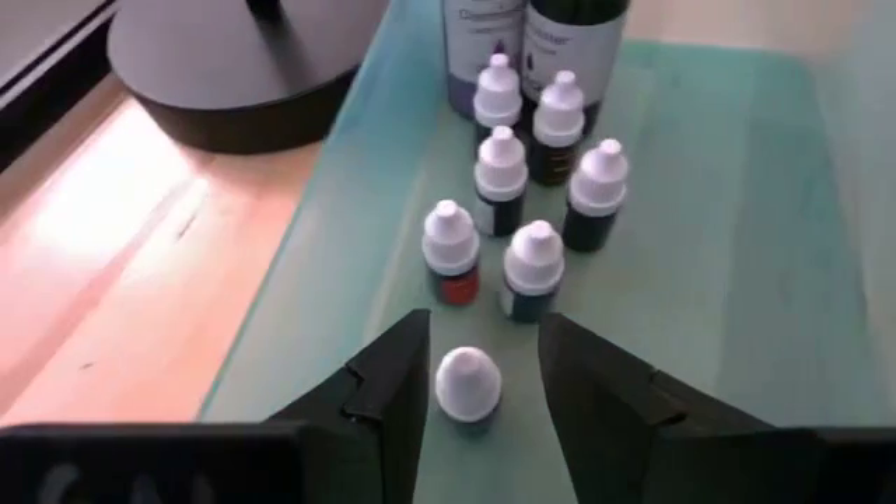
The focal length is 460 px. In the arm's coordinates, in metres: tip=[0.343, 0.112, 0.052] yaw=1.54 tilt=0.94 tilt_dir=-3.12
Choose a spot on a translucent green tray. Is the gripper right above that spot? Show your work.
Translucent green tray: pixel (720, 287)
Going straight down, the gripper lands at: (492, 357)
Offset right in the picture ~ 0.085 m
Offset up in the picture ~ 0.038 m
Picture right, in the arm's axes = (cos(yaw), sin(yaw)) = (cos(1.54), sin(1.54)) = (0.031, 1.000)
Picture up, in the arm's axes = (-sin(yaw), cos(yaw)) = (-1.000, 0.031)
Move = offset right * picture right + offset up * picture up = 0.085 * (0.031, 1.000) + 0.038 * (-1.000, 0.031) = (-0.035, 0.086) m
Target = tip + move = (0.343, 0.112) + (-0.035, 0.086) = (0.308, 0.198) m
Length of the move = sqrt((-0.035)**2 + 0.086**2) = 0.093 m
Lined up (within 0.02 m)? 0.093 >= 0.02, so no
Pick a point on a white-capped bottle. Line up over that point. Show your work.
White-capped bottle: pixel (534, 254)
Going straight down, the gripper lands at: (492, 357)
Offset right in the picture ~ 0.013 m
Offset up in the picture ~ 0.028 m
Picture right, in the arm's axes = (cos(yaw), sin(yaw)) = (cos(1.54), sin(1.54)) = (0.031, 1.000)
Picture up, in the arm's axes = (-sin(yaw), cos(yaw)) = (-1.000, 0.031)
Move = offset right * picture right + offset up * picture up = 0.013 * (0.031, 1.000) + 0.028 * (-1.000, 0.031) = (-0.028, 0.014) m
Target = tip + move = (0.343, 0.112) + (-0.028, 0.014) = (0.315, 0.126) m
Length of the move = sqrt((-0.028)**2 + 0.014**2) = 0.031 m
Lined up before the move (within 0.02 m)? 0.031 >= 0.02, so no
